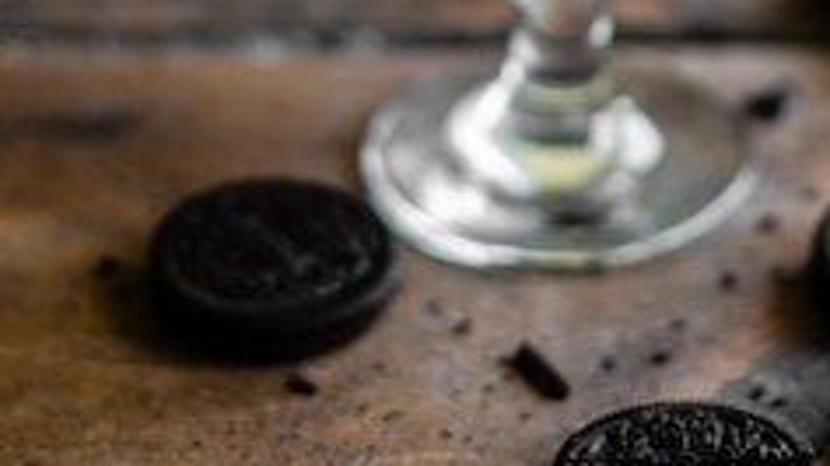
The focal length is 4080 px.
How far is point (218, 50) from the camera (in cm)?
79.1
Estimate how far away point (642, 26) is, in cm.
81.1
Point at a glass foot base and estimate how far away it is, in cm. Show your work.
Position in the image: (555, 183)
Edges: (365, 180), (754, 173)
Apparent size = sqrt((754 - 365)^2 + (180 - 173)^2) = 389 px
Actual size ≈ 7.2 cm
Depth = focal length * actual size / apparent size = 4080 * 7.2 / 389 = 75.5 cm
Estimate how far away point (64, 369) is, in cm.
69.5
